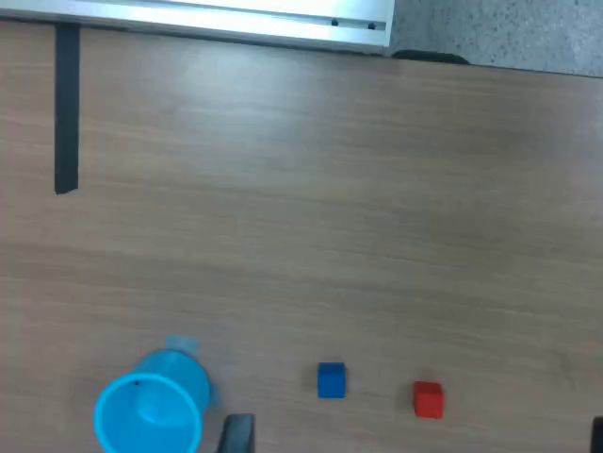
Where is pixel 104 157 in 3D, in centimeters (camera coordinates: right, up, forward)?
(-18.8, 6.8, 55.4)

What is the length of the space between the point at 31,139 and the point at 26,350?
0.217m

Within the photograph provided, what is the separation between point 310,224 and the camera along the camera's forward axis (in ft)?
1.819

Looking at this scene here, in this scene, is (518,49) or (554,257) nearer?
(554,257)

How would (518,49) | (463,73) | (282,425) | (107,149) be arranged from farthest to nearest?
(518,49)
(282,425)
(107,149)
(463,73)

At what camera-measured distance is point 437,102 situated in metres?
0.524

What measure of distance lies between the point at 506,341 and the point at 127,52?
1.479ft

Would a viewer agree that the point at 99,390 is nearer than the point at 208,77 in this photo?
No

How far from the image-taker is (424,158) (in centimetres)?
53.5

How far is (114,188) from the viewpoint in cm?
56.0

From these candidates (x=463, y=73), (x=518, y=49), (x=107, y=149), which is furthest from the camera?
(x=518, y=49)

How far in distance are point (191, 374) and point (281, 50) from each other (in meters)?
0.315

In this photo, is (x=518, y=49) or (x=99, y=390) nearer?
(x=99, y=390)

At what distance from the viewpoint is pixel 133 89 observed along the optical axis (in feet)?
1.770

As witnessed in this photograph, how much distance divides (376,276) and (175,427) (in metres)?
0.256

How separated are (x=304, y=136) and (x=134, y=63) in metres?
0.170

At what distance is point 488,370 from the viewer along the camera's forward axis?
57.3cm

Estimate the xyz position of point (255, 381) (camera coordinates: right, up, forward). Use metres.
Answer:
(-0.046, -0.157, 0.591)

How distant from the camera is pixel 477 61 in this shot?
1220 mm

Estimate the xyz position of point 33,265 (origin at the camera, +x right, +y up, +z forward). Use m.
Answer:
(-0.267, -0.037, 0.581)

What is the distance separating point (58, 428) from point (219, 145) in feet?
1.143

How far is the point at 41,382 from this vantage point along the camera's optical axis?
0.607 m

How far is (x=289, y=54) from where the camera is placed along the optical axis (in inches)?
20.62
